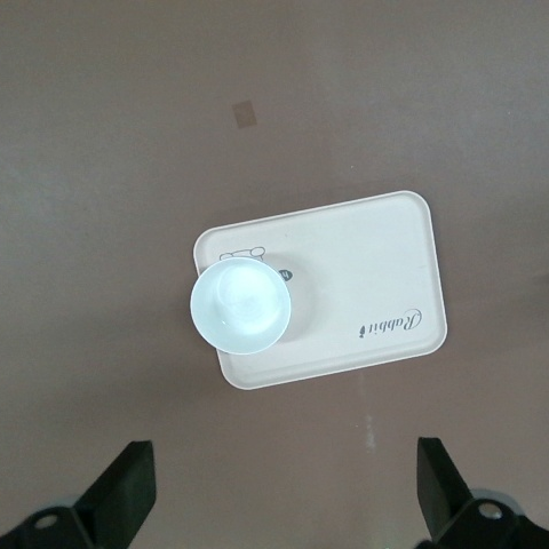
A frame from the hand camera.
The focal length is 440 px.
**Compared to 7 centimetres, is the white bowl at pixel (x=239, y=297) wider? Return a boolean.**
true

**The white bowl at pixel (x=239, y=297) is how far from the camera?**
around 56.7 centimetres

